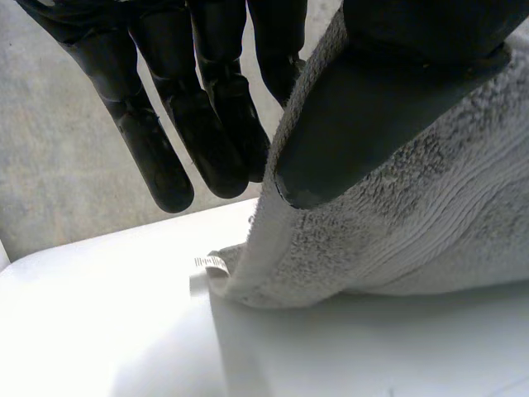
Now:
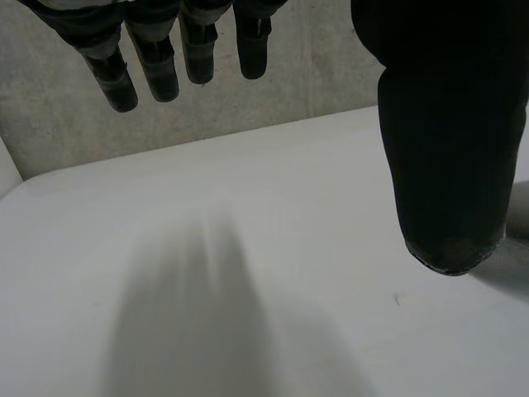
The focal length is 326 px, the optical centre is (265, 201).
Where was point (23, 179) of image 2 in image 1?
[11, 261]
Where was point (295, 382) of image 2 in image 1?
out of view
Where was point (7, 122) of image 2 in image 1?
[0, 205]
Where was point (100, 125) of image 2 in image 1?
[92, 203]
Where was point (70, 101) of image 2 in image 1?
[64, 182]
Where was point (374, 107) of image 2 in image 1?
hidden
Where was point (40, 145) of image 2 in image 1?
[31, 225]
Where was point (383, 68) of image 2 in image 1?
hidden
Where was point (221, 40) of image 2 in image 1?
hidden
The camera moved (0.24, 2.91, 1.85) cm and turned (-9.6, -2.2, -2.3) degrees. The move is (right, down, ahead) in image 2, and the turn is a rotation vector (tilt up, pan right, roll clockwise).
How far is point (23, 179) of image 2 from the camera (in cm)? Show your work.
In image 1: (11, 261)
Lens distortion: small
With the camera's turn undone = (11, 261) rotated by (9.6, 2.2, 2.3) degrees = (33, 195)
Disparity in y = 195 − 179 = 16 px
Pixels from centre = 195 − 201 = -6 px
Depth = (focal length × move down − pixels from centre × move ahead) ÷ disparity = (326 × 2.91 − (-6) × 1.85) ÷ 16 = (948.66 − (-11.1)) ÷ 16 = 959.76 ÷ 16 = 60.0 cm
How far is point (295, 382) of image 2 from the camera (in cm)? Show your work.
In image 1: out of view, so can't triangulate
Estimated depth ≈ 15.3 cm
